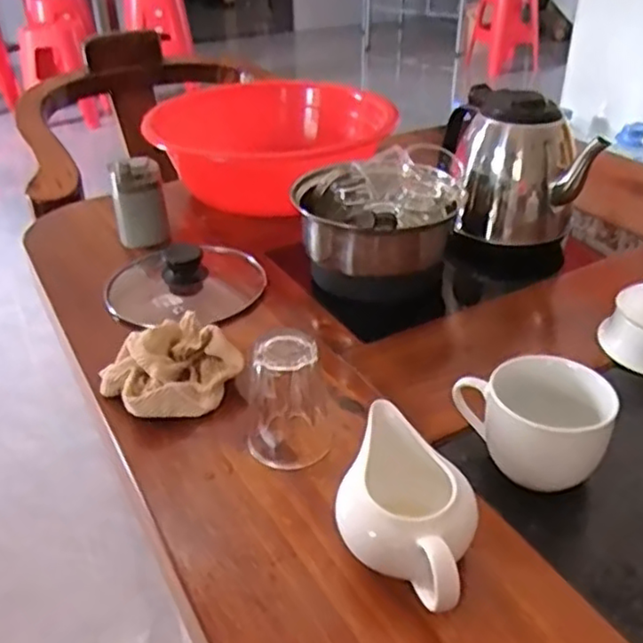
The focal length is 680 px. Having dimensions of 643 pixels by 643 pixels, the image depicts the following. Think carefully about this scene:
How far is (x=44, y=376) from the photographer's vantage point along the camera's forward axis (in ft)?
5.57

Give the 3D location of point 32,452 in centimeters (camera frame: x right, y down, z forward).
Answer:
(-64.5, 29.2, 151.4)

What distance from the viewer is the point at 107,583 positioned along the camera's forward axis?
1.18m

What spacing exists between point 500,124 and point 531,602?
0.47m

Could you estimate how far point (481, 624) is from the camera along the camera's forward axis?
0.36 m

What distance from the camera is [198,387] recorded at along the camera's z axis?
1.676ft

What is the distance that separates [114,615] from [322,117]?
86.0cm

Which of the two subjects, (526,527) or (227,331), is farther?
(227,331)

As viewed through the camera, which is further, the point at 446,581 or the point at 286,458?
the point at 286,458

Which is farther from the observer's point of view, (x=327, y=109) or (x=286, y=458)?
(x=327, y=109)

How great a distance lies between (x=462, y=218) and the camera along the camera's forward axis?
0.73m

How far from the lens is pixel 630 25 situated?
6.633ft

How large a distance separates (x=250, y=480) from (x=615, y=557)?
230 millimetres

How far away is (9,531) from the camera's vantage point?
1320 mm

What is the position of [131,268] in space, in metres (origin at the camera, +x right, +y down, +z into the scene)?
(-0.198, -0.055, 0.709)

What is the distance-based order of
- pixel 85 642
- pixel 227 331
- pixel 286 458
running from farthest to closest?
pixel 85 642, pixel 227 331, pixel 286 458

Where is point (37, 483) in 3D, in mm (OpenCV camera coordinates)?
(-603, 344, 1441)

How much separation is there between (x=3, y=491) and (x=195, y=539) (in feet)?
3.94

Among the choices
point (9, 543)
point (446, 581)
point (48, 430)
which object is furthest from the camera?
point (48, 430)

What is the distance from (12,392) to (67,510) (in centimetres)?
47.8

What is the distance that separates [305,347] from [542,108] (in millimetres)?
389

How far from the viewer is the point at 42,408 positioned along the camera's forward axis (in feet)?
5.29

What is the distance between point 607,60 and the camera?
2.09 meters
